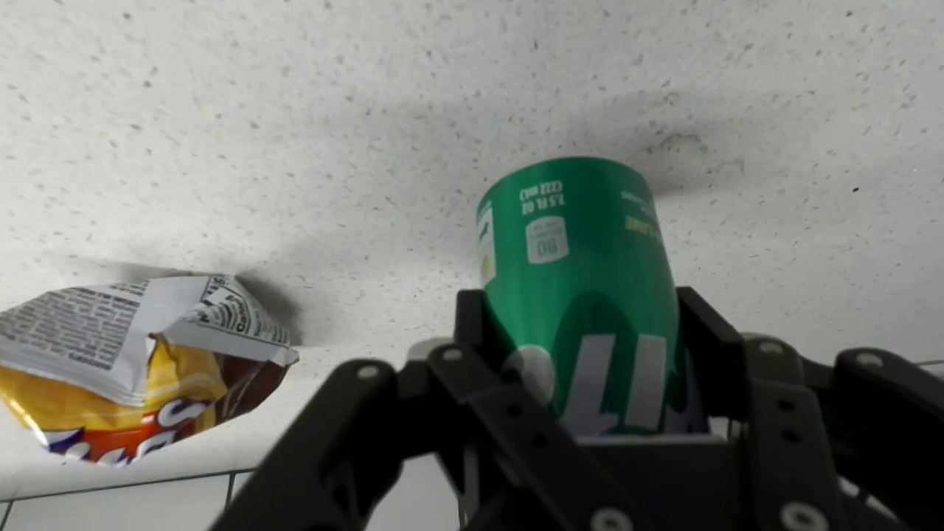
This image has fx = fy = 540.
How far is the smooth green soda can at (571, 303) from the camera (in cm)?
14.4
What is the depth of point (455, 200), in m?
0.227
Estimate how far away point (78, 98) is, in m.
0.172
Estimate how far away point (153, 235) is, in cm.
22.6
